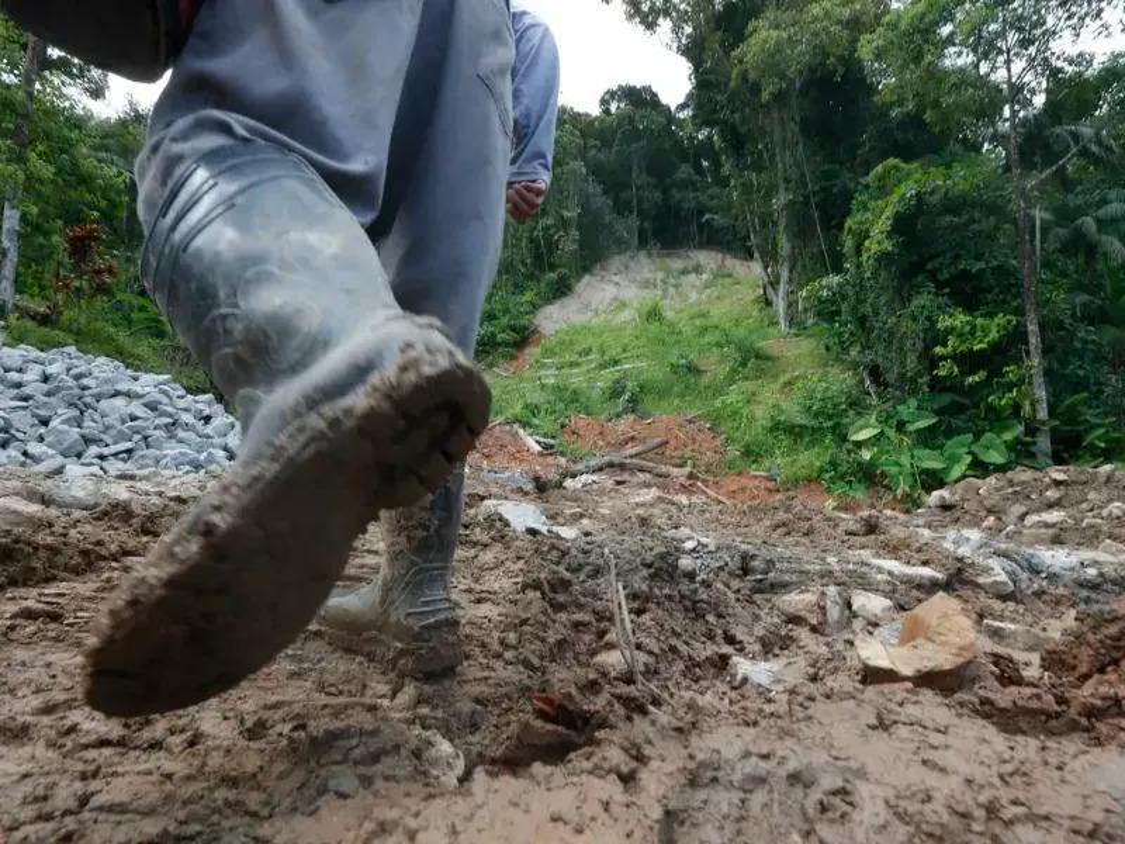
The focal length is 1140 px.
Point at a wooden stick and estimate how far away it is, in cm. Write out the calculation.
Position in the image: (622, 621)
Edges: (606, 549), (636, 682)
Size in pixels = √((636 - 606)² + (682 - 549)²) = 136 px
True size ≈ 14.5 cm
Distance = focal length × true size / size in pixels = 1140 × 14.5 / 136 = 121.5 cm
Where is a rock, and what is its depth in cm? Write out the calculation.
Position in the image: (924, 647)
Edges: (864, 671), (975, 626)
Size in pixels = √((975 - 864)² + (671 - 626)²) = 120 px
True size ≈ 12.0 cm
Distance = focal length × true size / size in pixels = 1140 × 12.0 / 120 = 114.0 cm
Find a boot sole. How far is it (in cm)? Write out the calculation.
Position in the image: (280, 535)
Edges: (92, 706), (468, 363)
Size in pixels = √((468 - 92)² + (706 - 363)²) = 509 px
True size ≈ 32.7 cm
Distance = focal length × true size / size in pixels = 1140 × 32.7 / 509 = 73.2 cm
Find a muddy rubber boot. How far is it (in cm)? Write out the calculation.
Position in the image: (297, 412)
Edges: (213, 695), (331, 193)
Size in pixels = √((331 - 213)² + (695 - 193)²) = 516 px
True size ≈ 34.0 cm
Distance = focal length × true size / size in pixels = 1140 × 34.0 / 516 = 75.1 cm
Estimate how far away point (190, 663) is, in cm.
74.3
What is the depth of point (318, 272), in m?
0.81
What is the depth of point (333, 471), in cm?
73.2
